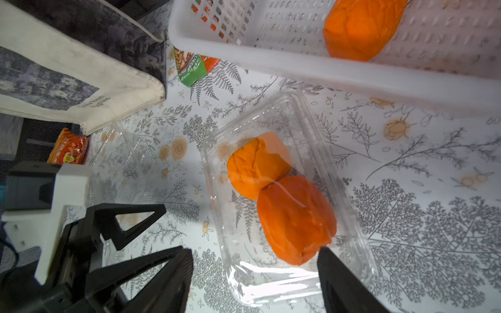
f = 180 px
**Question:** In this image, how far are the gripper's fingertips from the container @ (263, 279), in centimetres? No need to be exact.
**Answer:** About 16 centimetres

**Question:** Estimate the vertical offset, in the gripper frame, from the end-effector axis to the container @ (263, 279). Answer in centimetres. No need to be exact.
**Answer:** 14 centimetres down

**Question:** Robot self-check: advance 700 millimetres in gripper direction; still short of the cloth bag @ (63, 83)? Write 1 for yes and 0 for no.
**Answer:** 0

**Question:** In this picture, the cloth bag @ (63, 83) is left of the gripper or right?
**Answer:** Left

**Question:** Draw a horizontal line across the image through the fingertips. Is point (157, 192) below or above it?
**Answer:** Above

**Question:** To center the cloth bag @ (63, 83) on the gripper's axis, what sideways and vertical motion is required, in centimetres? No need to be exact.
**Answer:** 35 centimetres left / 6 centimetres up

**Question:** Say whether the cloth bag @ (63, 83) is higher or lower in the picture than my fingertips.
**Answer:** Higher

